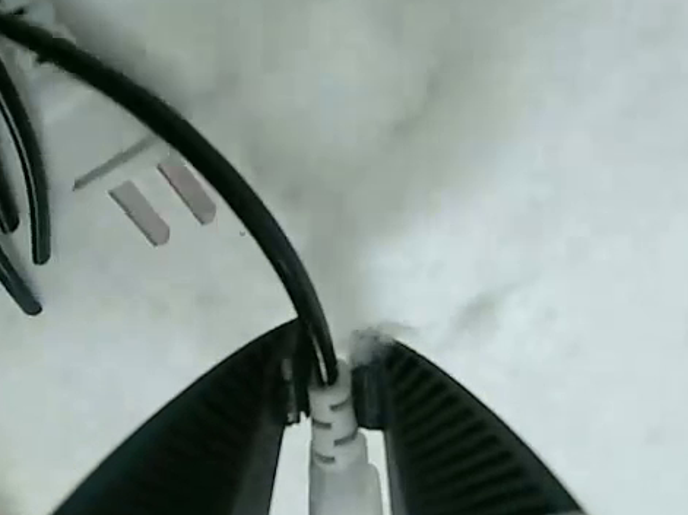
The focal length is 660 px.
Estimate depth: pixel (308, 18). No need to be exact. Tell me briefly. It's 11 centimetres away.
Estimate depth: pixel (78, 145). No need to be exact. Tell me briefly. It's 13 centimetres away.
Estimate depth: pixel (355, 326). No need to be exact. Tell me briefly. It's 15 centimetres away.
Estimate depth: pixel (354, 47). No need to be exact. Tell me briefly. It's 11 centimetres away.
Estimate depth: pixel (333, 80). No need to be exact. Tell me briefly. It's 12 centimetres away.
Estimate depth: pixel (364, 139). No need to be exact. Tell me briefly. It's 12 centimetres away.
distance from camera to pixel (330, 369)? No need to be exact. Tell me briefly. Pixel (330, 369) sits about 13 centimetres away.
